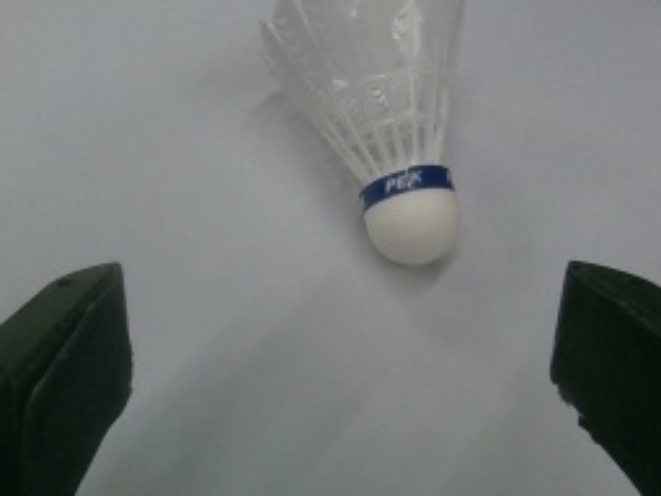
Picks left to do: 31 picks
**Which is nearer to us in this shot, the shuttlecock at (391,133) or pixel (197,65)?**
shuttlecock at (391,133)

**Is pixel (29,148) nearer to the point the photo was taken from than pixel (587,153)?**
Yes

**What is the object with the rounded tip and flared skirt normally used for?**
It is hit back and forth with rackets in a game of badminton.

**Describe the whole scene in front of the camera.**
A white shuttlecock with a blue band lies on a plain, pale surface, with part of its skirt cut off by the top of the picture. Two dark gripper fingers come in from the lower left and lower right. Soft shadows fall across the surface.

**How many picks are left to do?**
31 picks

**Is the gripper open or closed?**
The gripper is open, with a wide gap between its two fingers.

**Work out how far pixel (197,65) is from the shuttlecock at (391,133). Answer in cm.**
8.0

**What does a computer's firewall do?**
It monitors network traffic and blocks connections that its rules don't allow.

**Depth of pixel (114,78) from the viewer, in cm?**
17.9

